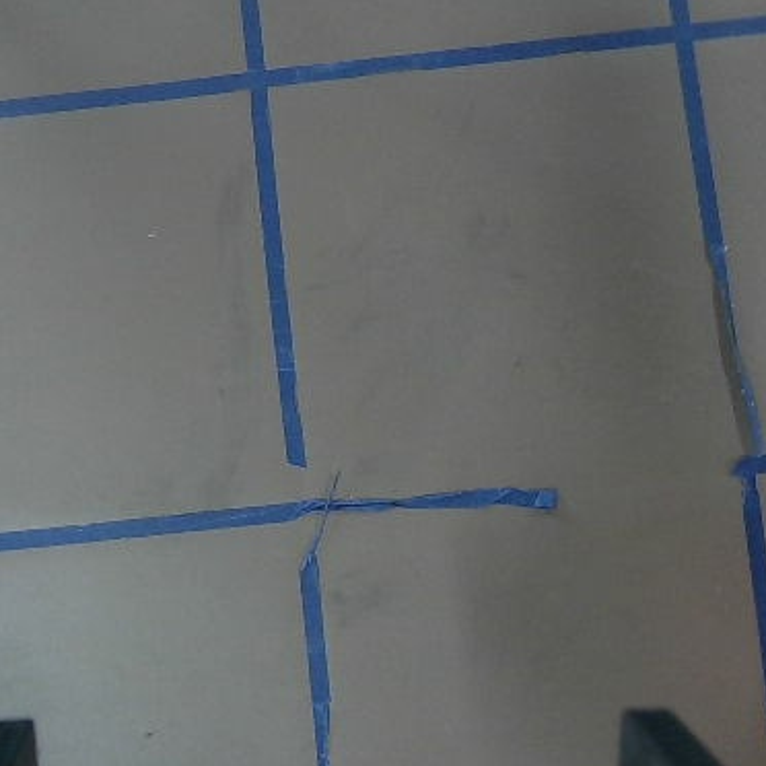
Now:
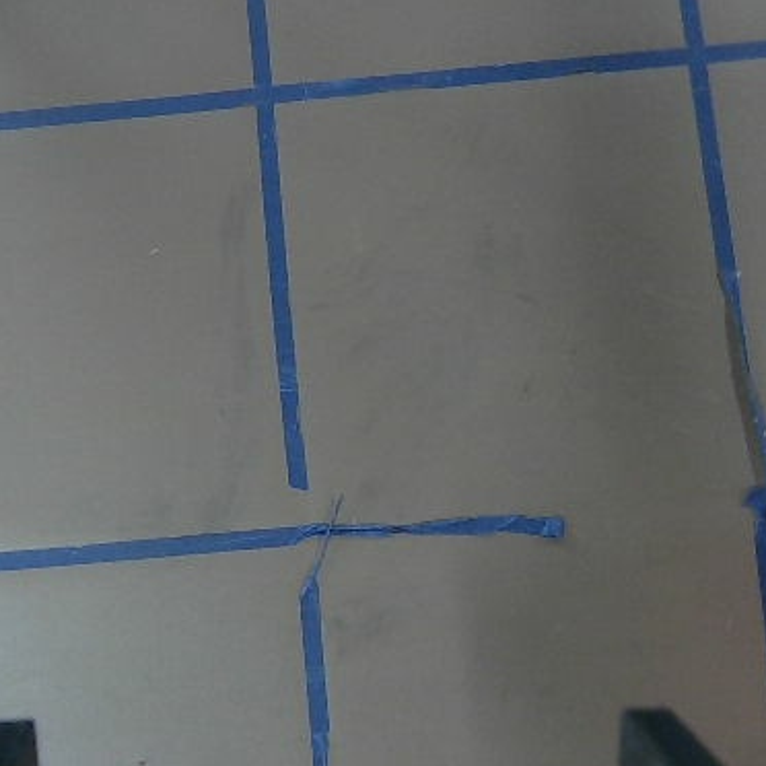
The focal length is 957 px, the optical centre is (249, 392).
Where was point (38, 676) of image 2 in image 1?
[46, 652]
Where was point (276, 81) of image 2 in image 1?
[270, 65]
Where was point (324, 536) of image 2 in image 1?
[322, 511]
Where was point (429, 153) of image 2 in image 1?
[420, 134]
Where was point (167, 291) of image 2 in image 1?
[166, 274]
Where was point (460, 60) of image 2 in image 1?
[450, 42]
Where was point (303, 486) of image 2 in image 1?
[302, 463]
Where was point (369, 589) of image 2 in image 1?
[367, 563]
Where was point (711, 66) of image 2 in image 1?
[697, 44]
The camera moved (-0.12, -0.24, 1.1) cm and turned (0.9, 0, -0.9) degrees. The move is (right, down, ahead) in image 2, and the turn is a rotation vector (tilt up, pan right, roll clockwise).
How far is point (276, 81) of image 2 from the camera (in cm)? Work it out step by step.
Match in image 1: (270, 65)
Lens distortion: small
With the camera's turn undone = (270, 65) rotated by (-0.9, 0, 0.9) degrees = (275, 82)
Disparity in x = 275 - 276 = -1 px, too small to triangulate
Depth by eye ~ 52.2 cm
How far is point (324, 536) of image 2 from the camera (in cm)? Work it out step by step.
Match in image 1: (322, 511)
Lens distortion: small
With the camera's turn undone = (322, 511) rotated by (-0.9, 0, 0.9) degrees = (320, 527)
Disparity in y = 527 - 536 = -9 px, too small to triangulate
Depth by eye ~ 49.8 cm
